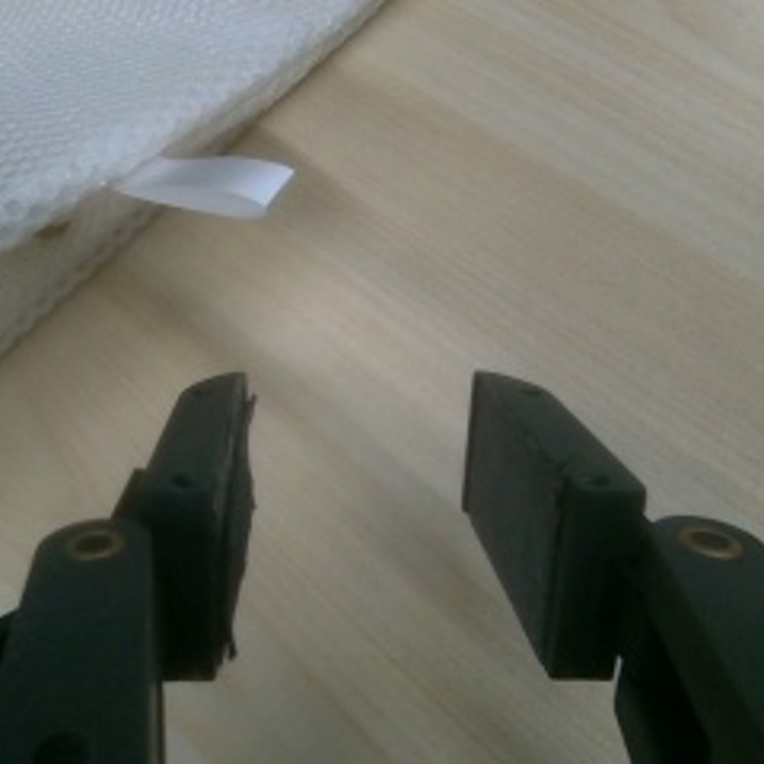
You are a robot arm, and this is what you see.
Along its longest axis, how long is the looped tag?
3.9 cm
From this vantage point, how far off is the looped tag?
16.9 cm
